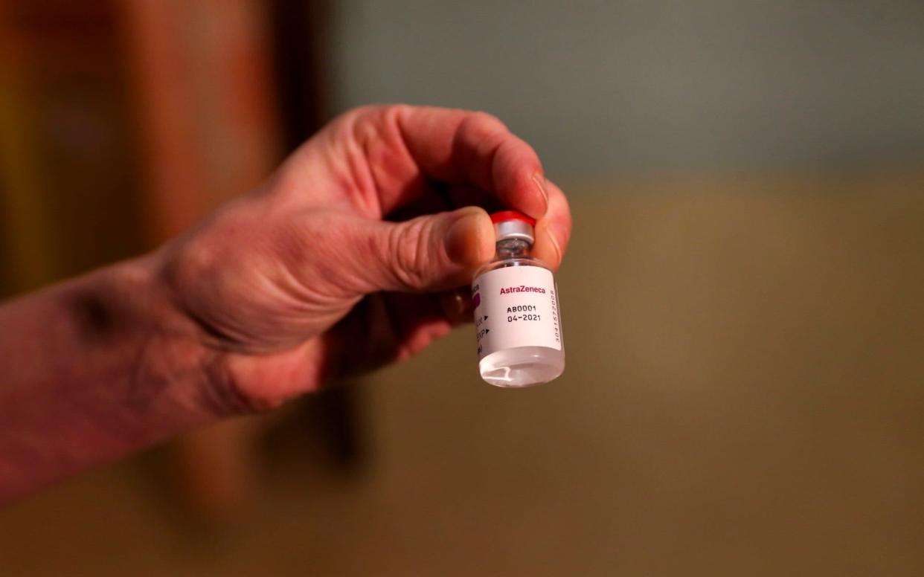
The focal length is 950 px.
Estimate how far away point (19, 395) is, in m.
0.34
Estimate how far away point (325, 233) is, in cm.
28.4
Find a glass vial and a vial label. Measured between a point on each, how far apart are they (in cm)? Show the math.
Glass vial: pixel (518, 310), depth ≈ 25.2 cm
Vial label: pixel (515, 309), depth ≈ 25.2 cm
Offset in the image plane ≈ 0.1 cm
Depth offset = 25.2 - 25.2 = 0.0 cm
Total distance = sqrt(offset in the image plane^2 + depth offset^2) = sqrt(0.1^2 + 0.0^2) = 0.1 cm
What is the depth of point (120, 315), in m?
0.33
